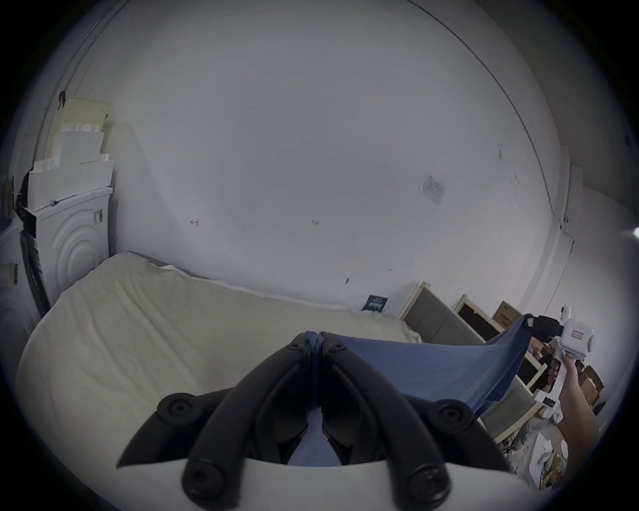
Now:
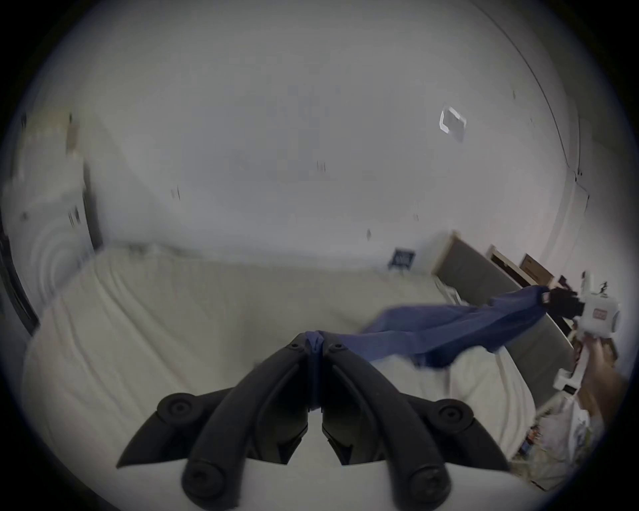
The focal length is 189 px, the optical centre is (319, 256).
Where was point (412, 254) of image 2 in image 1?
[385, 299]
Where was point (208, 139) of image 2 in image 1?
[229, 185]
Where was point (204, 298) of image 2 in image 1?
[212, 314]
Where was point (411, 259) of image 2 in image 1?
[383, 304]
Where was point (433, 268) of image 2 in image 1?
[401, 314]
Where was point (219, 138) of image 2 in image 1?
[239, 187]
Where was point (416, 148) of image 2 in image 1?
[395, 214]
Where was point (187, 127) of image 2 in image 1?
[214, 171]
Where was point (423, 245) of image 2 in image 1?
[395, 293]
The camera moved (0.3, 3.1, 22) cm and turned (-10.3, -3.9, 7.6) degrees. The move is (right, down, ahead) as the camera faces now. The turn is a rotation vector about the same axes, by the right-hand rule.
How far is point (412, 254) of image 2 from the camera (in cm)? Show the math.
Same point in image 1: (385, 299)
Lens distortion: too large to triangulate
Estimated depth ≈ 112.3 cm
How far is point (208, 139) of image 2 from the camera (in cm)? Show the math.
Same point in image 1: (229, 185)
Lens distortion: too large to triangulate
Estimated depth ≈ 58.8 cm
